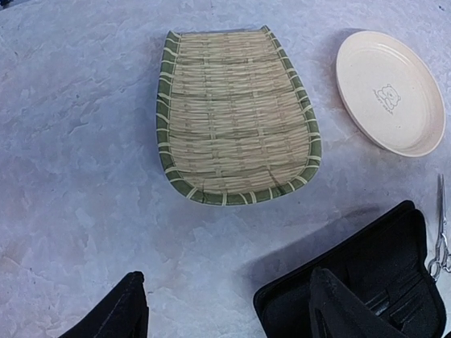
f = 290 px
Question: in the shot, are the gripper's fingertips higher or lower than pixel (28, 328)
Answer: Higher.

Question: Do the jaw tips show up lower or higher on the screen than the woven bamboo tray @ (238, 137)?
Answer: Lower.

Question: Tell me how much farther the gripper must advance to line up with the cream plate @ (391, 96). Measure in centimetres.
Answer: Roughly 29.3 cm.

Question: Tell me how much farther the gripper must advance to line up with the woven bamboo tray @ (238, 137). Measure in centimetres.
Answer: Roughly 22.2 cm.

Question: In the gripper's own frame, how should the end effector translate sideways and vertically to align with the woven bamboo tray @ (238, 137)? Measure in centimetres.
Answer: Right 1.5 cm, down 4.2 cm.

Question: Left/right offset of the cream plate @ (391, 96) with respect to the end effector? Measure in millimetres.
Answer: Right 243 mm.

